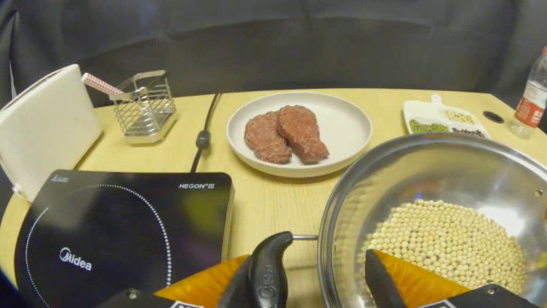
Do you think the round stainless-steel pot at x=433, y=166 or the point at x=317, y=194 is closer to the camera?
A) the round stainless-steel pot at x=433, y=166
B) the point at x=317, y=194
A

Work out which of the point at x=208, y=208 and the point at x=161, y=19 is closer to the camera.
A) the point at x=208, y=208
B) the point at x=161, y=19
A

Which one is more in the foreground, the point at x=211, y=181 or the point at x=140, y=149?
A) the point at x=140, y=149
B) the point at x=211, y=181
B

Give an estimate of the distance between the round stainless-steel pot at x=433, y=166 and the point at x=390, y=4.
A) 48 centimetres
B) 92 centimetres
A

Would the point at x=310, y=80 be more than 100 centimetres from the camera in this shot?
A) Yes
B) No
B

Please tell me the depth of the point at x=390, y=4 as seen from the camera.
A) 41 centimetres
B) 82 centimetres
A

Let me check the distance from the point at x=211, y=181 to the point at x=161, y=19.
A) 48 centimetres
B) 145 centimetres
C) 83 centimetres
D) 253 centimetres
A

